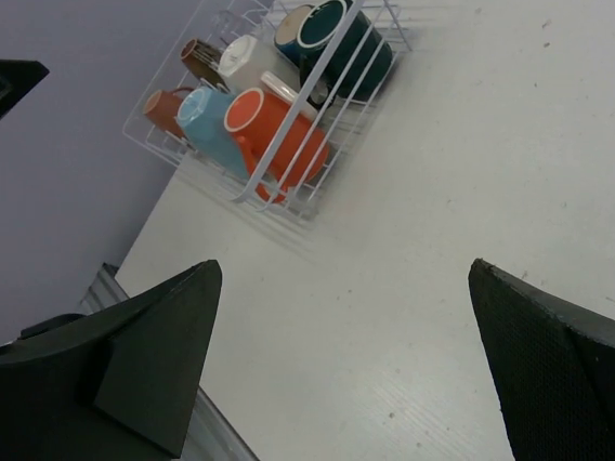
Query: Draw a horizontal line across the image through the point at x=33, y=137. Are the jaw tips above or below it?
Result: Below.
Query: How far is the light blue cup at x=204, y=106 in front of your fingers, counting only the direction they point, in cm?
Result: 33.1 cm.
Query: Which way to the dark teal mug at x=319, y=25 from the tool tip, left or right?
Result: Left.
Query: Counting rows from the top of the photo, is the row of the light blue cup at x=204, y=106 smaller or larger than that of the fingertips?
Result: Smaller.
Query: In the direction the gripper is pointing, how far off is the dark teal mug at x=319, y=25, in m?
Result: 0.374 m.
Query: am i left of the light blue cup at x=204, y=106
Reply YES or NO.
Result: NO.
